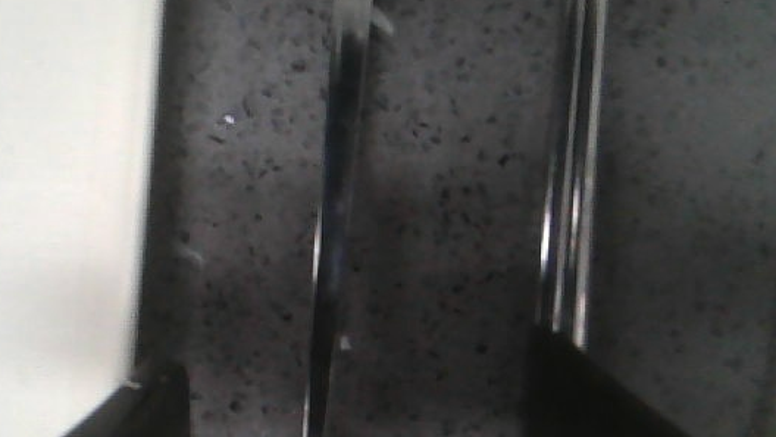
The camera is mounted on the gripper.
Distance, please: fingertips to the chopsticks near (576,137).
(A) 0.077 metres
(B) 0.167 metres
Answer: (A)
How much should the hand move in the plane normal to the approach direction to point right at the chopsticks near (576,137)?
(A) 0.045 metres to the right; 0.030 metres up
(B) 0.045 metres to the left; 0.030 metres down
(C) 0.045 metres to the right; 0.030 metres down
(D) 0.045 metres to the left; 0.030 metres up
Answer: (A)
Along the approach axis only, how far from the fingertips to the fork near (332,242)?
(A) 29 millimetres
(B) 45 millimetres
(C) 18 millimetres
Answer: (B)
